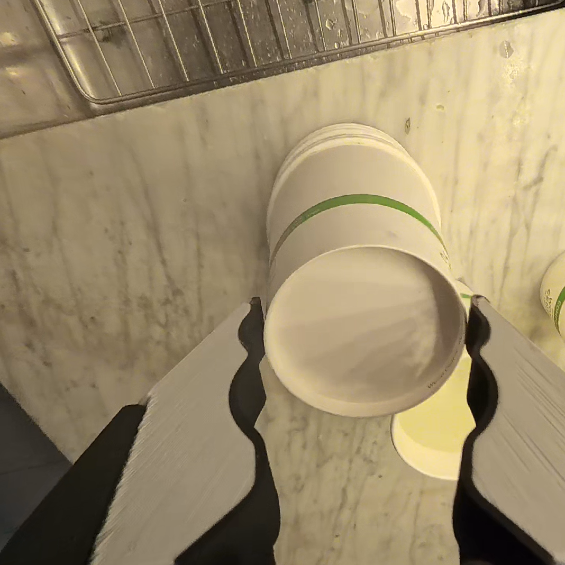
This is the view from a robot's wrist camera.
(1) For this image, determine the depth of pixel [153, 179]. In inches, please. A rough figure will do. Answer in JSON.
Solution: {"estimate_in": 11}
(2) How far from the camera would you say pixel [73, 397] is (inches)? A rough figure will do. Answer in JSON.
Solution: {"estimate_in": 14}
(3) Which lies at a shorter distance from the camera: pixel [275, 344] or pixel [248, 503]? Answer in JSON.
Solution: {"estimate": "pixel [248, 503]"}
